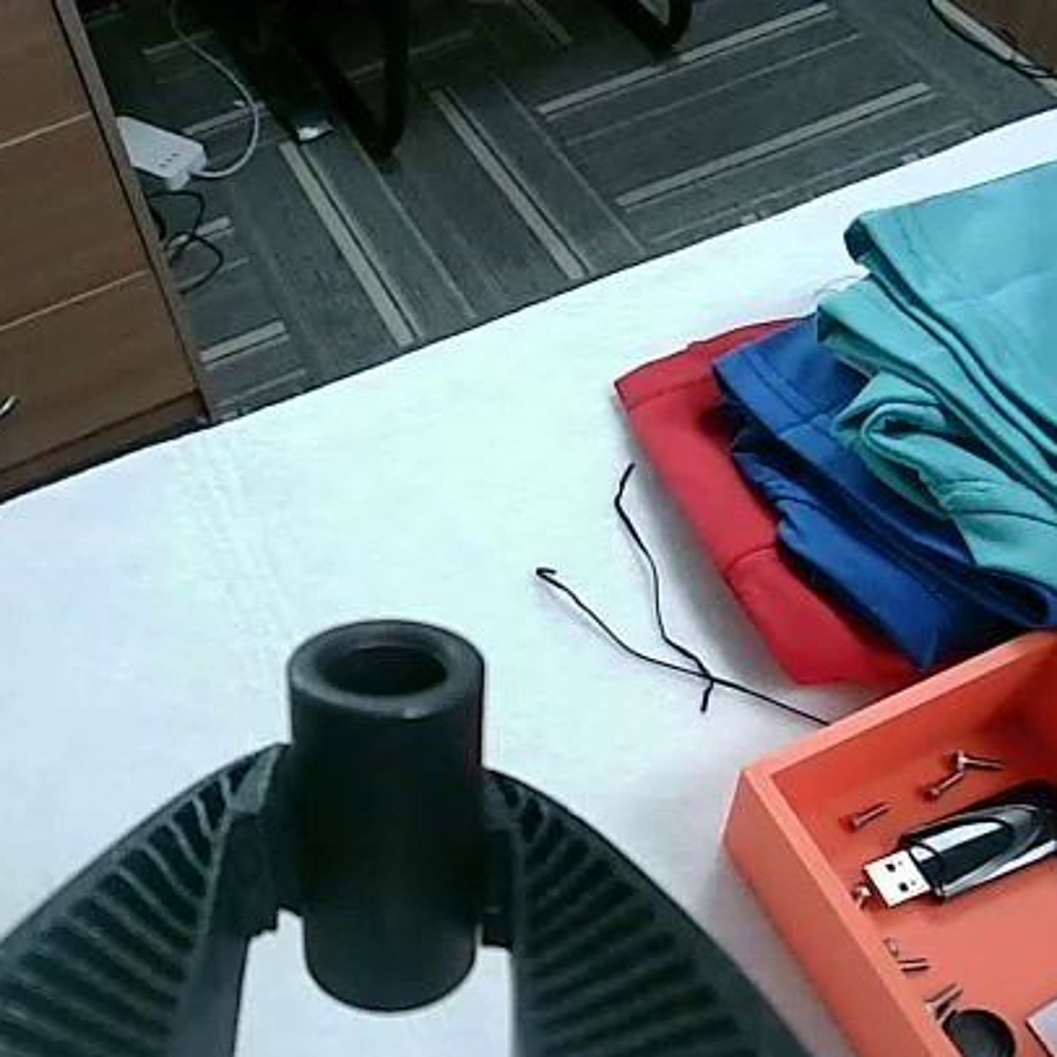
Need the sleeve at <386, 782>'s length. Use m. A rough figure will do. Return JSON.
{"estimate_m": 0.05}

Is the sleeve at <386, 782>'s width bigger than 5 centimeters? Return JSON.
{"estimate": false}

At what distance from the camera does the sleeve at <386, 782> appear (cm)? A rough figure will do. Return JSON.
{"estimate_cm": 12}

